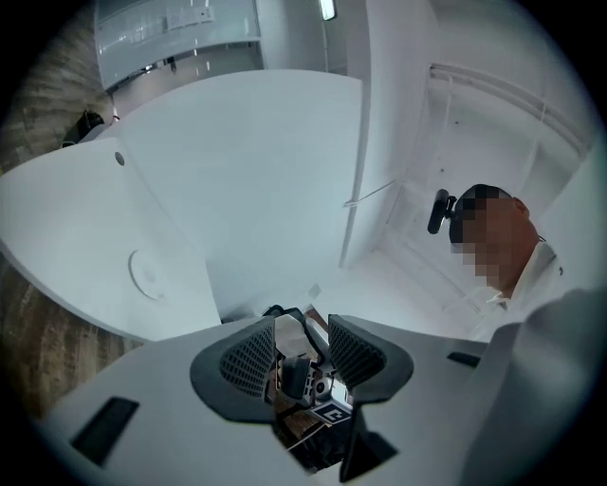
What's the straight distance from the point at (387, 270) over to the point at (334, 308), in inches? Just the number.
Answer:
48.2
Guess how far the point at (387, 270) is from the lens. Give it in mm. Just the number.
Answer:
2405
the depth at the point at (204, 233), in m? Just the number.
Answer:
0.770
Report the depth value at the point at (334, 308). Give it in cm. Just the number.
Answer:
212.4
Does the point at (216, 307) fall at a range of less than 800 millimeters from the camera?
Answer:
no
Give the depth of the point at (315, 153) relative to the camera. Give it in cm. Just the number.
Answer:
88.1
